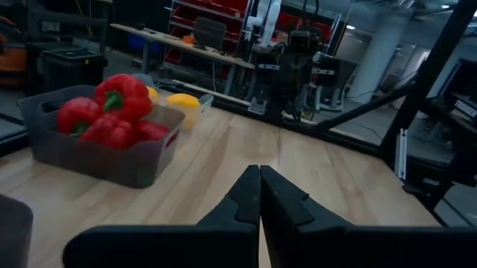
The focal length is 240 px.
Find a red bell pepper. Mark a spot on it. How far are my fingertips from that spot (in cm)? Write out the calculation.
Where the fingertips would meet: pixel (262, 178), depth ~ 11.0 cm
Red bell pepper: pixel (121, 94), depth ~ 35.3 cm
Forward = object depth - fingertip depth = 35.3 - 11.0 = 24.3 cm
Right of the fingertips ~ -18.4 cm
Down from the fingertips ~ -8.1 cm
Distance = sqrt(forward**2 + right**2 + down**2) = sqrt(24.3**2 + (-18.4)**2 + (-8.1)**2) = 31.5 cm
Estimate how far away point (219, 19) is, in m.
3.402
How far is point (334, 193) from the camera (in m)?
0.481
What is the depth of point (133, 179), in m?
0.337
